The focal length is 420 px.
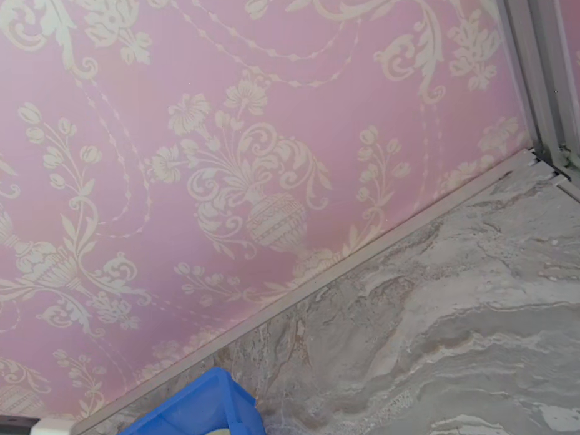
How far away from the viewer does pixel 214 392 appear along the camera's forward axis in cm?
51.0

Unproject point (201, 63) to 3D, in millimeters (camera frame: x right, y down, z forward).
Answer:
(-95, -151, 435)

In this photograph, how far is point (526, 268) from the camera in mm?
508

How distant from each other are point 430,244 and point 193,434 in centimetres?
38.1

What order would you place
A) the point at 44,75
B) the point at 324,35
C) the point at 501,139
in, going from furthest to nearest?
1. the point at 501,139
2. the point at 324,35
3. the point at 44,75

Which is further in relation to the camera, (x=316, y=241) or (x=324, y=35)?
(x=316, y=241)

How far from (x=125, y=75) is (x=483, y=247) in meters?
0.440

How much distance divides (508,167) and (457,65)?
0.157m

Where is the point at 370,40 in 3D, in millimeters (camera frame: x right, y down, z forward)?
(78, -174, 477)

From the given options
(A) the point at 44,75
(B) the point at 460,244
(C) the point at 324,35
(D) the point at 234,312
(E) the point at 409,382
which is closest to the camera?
(A) the point at 44,75

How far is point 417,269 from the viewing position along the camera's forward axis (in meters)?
0.570

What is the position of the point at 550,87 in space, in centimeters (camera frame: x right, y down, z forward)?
(27.3, -13.3, 53.9)

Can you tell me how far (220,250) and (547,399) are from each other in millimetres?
371

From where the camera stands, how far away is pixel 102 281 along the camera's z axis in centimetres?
55.9

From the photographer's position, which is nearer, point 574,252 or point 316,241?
point 574,252

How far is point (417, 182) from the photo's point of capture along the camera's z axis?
611mm

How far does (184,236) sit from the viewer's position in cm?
55.4

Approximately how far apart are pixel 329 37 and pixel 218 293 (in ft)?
1.189

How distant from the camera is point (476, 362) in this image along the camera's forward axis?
47.5 cm

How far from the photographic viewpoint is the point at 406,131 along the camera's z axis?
0.558 meters

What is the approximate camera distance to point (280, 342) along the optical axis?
0.604 m

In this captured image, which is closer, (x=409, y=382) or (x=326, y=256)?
(x=409, y=382)

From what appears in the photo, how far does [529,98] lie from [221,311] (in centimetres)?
46.8
